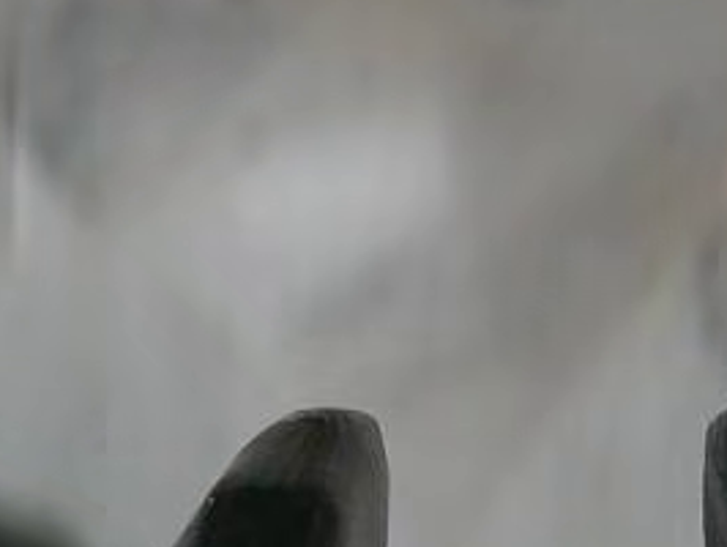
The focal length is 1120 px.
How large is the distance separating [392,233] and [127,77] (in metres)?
0.31

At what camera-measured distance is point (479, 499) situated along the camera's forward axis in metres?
0.77

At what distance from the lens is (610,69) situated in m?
0.87

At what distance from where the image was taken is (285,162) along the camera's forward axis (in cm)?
93.3

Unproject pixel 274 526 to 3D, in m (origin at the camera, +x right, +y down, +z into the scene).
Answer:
(-0.006, 0.016, 0.070)

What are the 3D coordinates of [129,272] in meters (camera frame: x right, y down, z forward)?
(-0.192, 0.001, 0.946)

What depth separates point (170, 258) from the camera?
36.88 inches

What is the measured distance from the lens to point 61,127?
3.385ft

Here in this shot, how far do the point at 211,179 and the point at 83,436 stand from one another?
236mm

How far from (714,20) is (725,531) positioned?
0.83m

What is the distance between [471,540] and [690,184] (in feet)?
1.01

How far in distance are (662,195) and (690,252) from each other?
5.2 centimetres

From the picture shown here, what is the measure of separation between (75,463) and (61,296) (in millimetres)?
149

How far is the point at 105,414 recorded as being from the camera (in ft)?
2.97

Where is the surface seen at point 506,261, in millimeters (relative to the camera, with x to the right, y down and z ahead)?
(110, -8, 839)

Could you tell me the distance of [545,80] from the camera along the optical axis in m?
0.88

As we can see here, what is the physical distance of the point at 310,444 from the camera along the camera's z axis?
0.08 m

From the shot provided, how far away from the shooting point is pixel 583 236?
826 millimetres
